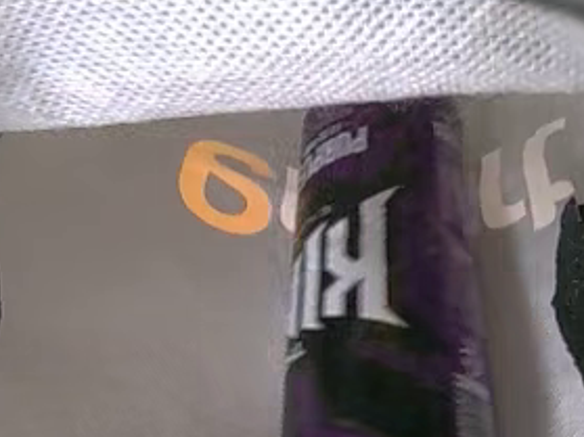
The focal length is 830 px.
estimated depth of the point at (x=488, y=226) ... 26.9 cm.
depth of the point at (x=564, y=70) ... 8.9 cm.
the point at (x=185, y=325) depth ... 26.2 cm.
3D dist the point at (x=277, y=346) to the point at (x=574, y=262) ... 16.8 cm.
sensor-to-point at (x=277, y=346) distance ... 26.7 cm.
